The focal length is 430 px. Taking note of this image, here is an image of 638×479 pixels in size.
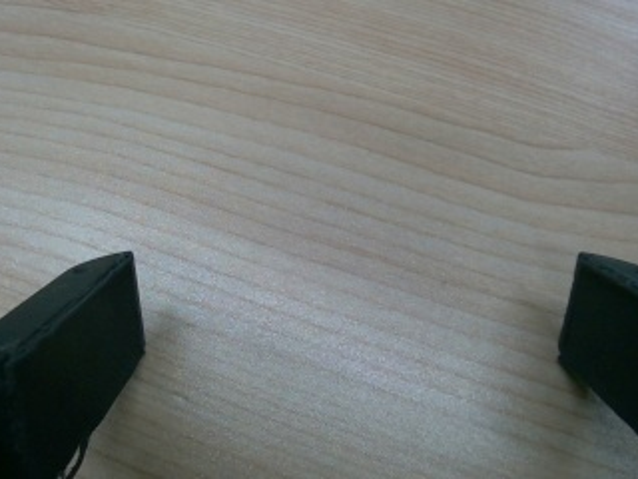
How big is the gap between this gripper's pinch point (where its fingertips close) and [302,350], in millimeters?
26

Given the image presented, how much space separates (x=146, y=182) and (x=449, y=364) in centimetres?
8.9

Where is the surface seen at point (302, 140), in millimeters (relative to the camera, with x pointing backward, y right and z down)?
(-123, -5, -28)

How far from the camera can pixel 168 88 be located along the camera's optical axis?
13.1 centimetres

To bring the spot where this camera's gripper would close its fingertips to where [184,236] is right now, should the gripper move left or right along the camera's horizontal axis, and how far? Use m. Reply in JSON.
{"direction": "left", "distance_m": 0.041}

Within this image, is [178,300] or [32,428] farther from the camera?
[178,300]

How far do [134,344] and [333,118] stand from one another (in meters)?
0.081

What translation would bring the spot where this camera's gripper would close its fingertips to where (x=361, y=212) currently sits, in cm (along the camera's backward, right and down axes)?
(-0.1, 0.4, -1.3)

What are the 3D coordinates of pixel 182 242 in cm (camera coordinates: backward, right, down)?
(-10.9, -3.4, 0.1)

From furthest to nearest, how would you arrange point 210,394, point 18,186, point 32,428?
point 18,186, point 210,394, point 32,428

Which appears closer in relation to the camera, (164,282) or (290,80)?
(164,282)

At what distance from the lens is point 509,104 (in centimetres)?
12.9

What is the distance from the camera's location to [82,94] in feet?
0.423

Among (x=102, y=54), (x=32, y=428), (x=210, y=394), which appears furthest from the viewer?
(x=102, y=54)

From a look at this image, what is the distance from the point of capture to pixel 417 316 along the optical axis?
0.102m

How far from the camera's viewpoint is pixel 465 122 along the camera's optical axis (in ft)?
0.414

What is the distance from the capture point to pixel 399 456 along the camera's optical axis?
0.090m

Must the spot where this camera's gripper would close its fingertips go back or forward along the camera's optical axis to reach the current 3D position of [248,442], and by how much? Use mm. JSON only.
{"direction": "back", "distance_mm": 22}

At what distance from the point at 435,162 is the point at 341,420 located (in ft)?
0.234

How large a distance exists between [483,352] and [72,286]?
8.5cm

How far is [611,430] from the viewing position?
93 millimetres

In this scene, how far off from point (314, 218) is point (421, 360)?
0.142 ft

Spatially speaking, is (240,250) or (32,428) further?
(240,250)

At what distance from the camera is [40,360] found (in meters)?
0.056

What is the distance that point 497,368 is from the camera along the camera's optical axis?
98 mm

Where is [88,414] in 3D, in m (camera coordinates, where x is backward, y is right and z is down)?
(-0.067, -0.036, 0.027)
